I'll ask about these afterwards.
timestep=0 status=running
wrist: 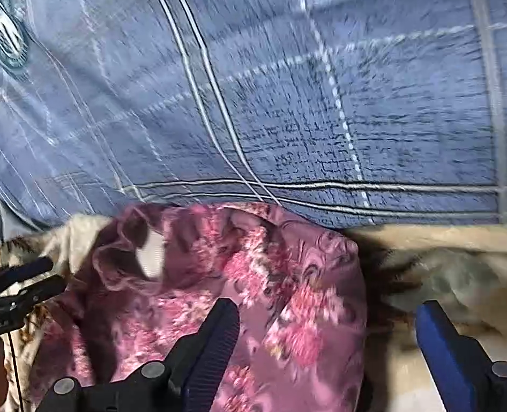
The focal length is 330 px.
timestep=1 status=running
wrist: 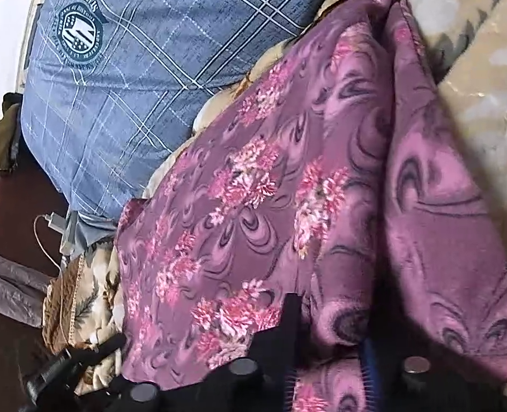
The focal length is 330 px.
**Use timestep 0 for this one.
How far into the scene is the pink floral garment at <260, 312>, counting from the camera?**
20.2 cm

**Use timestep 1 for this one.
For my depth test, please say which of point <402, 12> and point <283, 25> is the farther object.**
point <283, 25>

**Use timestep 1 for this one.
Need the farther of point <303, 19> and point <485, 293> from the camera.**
point <303, 19>

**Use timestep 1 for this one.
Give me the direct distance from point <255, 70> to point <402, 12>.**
19.2 cm

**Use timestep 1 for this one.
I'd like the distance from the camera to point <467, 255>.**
7.5 cm

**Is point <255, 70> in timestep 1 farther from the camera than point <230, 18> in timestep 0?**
yes

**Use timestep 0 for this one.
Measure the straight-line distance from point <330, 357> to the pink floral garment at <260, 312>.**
5.7 cm

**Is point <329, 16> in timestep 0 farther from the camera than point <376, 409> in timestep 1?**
yes

